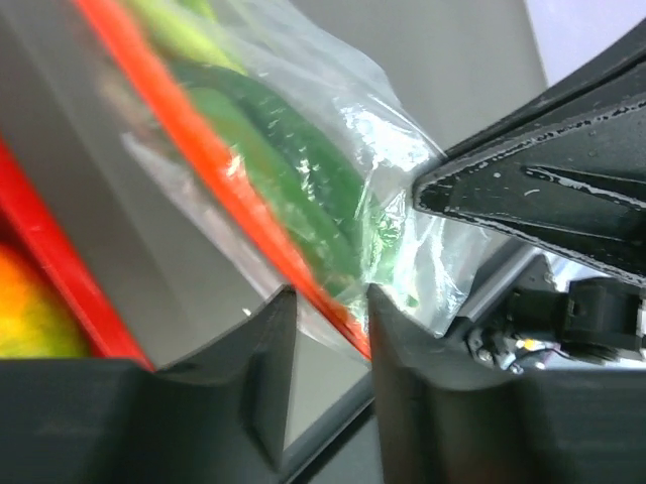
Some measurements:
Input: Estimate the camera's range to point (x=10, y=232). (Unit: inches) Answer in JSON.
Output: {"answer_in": 7.2}
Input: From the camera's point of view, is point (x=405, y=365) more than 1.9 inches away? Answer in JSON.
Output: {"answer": true}
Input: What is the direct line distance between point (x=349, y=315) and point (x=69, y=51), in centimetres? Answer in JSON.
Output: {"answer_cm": 25.2}
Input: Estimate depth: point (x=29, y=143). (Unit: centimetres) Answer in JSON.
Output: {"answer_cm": 23.4}
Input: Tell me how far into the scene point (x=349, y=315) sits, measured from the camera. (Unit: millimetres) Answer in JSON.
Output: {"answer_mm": 128}
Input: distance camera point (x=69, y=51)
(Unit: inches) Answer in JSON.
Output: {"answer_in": 9.7}
